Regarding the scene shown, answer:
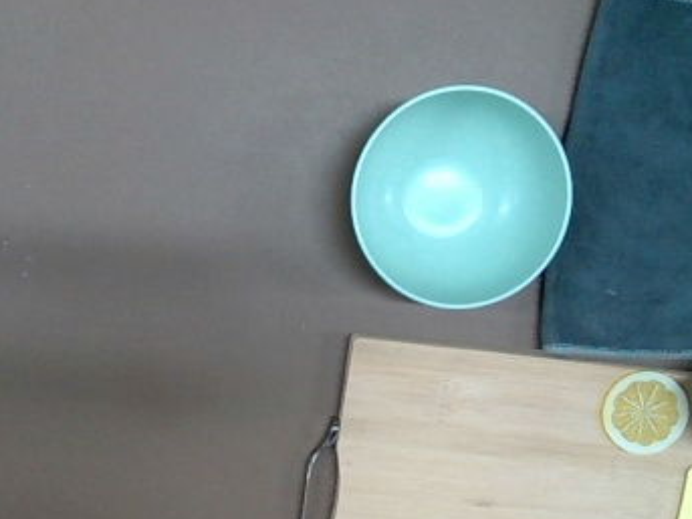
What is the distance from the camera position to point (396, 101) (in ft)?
1.712

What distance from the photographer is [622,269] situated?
54.7cm

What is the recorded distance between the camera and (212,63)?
50.6 centimetres

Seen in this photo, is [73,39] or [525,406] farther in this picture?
[525,406]

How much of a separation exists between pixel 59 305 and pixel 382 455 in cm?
24.2

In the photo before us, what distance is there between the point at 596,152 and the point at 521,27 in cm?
9.5

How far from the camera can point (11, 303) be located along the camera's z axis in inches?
19.93

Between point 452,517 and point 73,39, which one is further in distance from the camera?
point 452,517

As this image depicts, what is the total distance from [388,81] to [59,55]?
0.214m

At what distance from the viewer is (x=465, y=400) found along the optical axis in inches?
21.16

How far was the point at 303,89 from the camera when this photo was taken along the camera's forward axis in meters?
0.514

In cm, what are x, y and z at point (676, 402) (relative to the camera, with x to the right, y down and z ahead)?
(22.4, 9.8, 55.2)

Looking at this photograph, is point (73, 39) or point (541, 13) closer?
point (73, 39)

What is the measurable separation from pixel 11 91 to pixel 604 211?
398mm

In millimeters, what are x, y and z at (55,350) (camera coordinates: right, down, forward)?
(-198, 62, 513)

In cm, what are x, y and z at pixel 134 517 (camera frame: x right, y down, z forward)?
(-15.0, 18.3, 53.0)

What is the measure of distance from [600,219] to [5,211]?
0.396 metres

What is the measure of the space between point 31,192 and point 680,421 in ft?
1.528

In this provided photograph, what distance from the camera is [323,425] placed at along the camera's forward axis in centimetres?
53.8

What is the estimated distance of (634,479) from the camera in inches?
21.91

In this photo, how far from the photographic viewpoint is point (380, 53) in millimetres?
518
